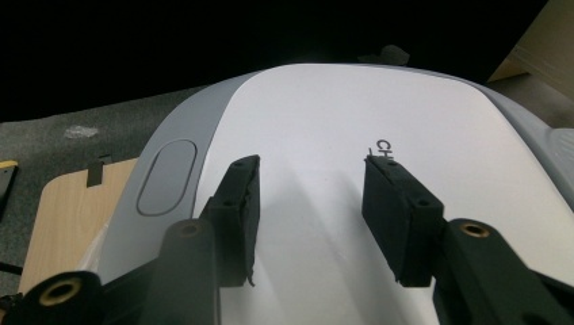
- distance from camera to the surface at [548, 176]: 13.4 centimetres
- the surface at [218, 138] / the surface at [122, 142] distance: 146.8 centimetres
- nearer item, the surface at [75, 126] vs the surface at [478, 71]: The surface at [478, 71]
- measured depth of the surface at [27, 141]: 140.7 centimetres
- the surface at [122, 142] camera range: 140.0 centimetres
